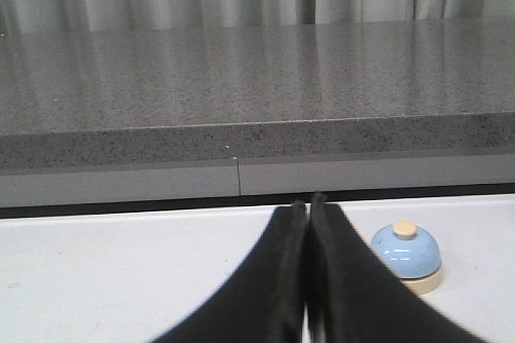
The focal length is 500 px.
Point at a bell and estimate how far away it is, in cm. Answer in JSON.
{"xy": [406, 256], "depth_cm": 40.6}
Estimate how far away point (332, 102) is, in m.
0.570
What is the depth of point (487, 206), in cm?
52.7
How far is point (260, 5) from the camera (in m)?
1.124
